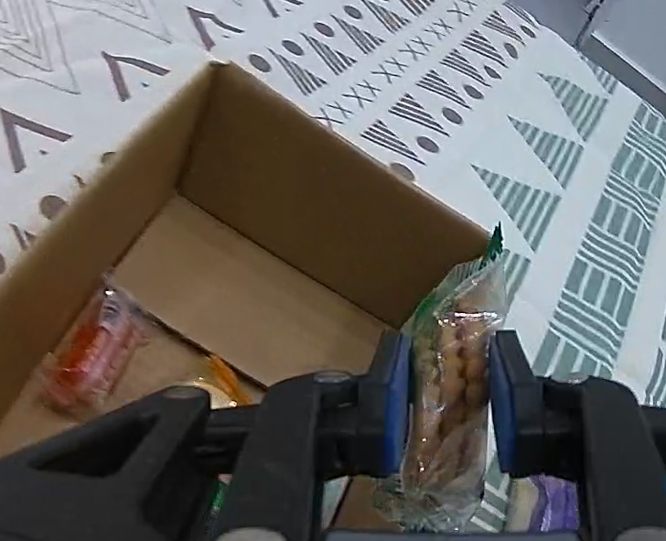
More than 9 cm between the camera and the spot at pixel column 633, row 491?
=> no
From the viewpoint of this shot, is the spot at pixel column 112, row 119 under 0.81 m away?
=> yes
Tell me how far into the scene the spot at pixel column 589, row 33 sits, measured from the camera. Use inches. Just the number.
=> 59.0
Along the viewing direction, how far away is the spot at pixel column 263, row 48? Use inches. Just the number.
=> 17.8
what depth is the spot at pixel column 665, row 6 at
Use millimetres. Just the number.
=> 1346
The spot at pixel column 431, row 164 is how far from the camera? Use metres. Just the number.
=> 0.452
